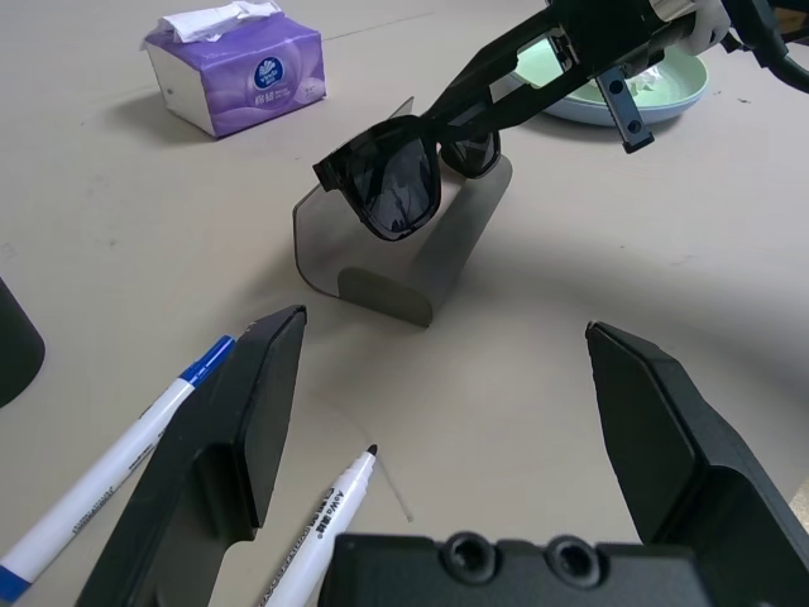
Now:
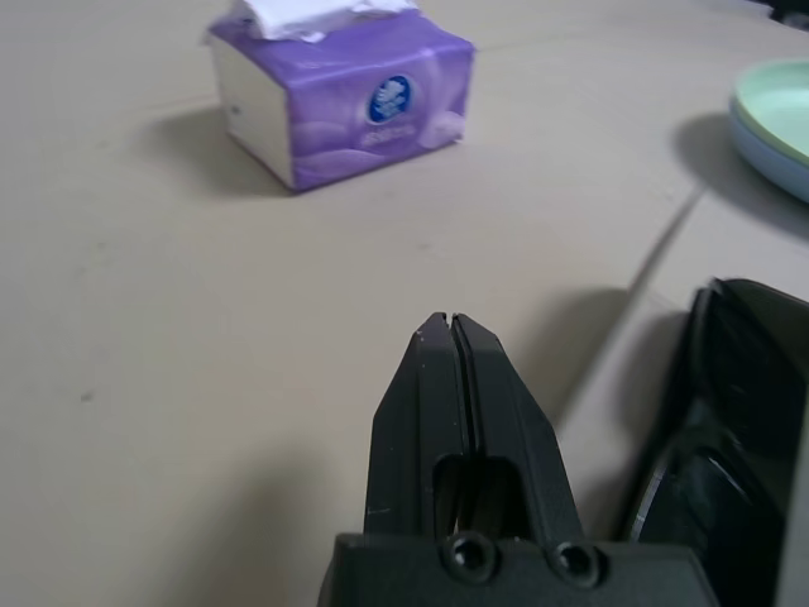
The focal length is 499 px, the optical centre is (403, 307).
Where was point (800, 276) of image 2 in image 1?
[524, 151]
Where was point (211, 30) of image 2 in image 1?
[147, 40]
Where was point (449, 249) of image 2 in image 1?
[313, 159]
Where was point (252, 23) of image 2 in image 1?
[173, 32]
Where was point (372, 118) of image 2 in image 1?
[258, 85]
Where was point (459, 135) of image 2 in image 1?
[324, 94]
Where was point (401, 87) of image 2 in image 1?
[273, 64]
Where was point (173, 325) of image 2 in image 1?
[152, 211]
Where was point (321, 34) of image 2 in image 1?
[219, 35]
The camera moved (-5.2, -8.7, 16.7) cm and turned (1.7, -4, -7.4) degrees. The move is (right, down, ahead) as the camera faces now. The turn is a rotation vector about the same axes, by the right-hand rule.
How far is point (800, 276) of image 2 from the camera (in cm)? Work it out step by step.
Same point in image 1: (524, 151)
Lens distortion: small
Corrected for the turn = (524, 151) rotated by (-1.7, 4, 7.4) degrees = (579, 183)
Shift in x = 579 − 800 = -221 px
Pixels from centre = 579 − 403 = 176 px
Depth = (focal length × move right − pixels from centre × move ahead) / shift = (499 × (-5.2) − 176 × 16.7) / (-221) = (-2594.8 − 2939.2) / (-221) = -5534 / (-221) = 25.0 cm
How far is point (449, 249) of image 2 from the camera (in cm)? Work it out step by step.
Same point in image 1: (313, 159)
Lens distortion: small
Corrected for the turn = (313, 159) rotated by (-1.7, 4, 7.4) degrees = (368, 168)
Shift in x = 368 − 449 = -81 px
Pixels from centre = 368 − 403 = -35 px
Depth = (focal length × move right − pixels from centre × move ahead) / shift = (499 × (-5.2) − (-35) × 16.7) / (-81) = (-2594.8 − (-584.5)) / (-81) = -2010.3 / (-81) = 24.8 cm
